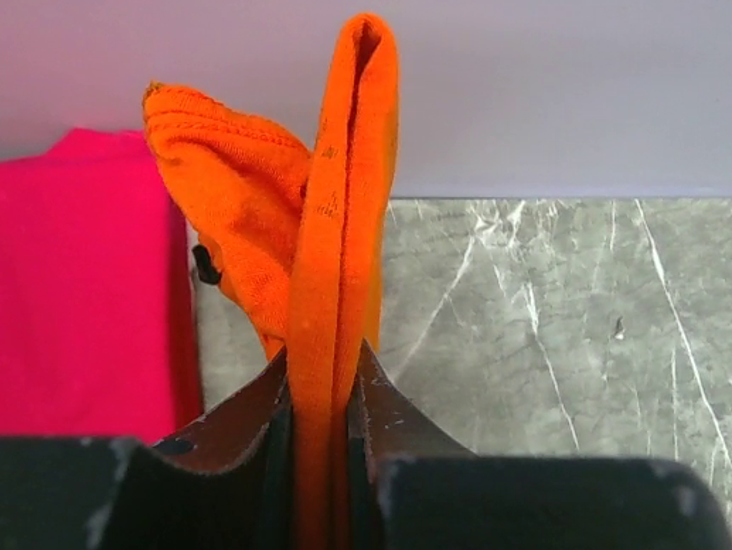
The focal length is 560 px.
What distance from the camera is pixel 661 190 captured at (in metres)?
0.39

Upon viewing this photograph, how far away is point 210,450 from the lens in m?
0.07

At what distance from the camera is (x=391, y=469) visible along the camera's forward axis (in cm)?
3.3

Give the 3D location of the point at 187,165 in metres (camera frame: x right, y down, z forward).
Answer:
(-0.046, -0.028, 0.143)

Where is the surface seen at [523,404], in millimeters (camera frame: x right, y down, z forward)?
(95, 78, 334)

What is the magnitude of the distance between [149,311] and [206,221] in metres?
0.12

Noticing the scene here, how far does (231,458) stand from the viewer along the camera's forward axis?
69 mm

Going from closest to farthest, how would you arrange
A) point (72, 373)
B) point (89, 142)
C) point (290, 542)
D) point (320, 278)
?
1. point (290, 542)
2. point (320, 278)
3. point (72, 373)
4. point (89, 142)

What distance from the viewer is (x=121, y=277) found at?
24.5cm

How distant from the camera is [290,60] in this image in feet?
0.73

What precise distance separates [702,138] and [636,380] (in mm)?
151

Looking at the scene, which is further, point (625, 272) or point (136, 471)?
point (625, 272)

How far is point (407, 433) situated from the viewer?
8.2 cm

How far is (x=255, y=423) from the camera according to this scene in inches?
3.35

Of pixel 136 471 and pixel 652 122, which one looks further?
pixel 652 122

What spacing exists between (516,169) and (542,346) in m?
0.11

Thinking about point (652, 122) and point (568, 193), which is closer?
point (652, 122)

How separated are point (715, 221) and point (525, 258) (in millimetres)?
151

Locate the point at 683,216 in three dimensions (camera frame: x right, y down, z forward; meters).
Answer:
(0.222, -0.041, 0.390)

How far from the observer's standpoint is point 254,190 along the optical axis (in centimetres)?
14.4

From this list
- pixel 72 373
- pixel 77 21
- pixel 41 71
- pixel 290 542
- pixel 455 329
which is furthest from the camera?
pixel 455 329

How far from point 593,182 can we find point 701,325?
0.392 feet
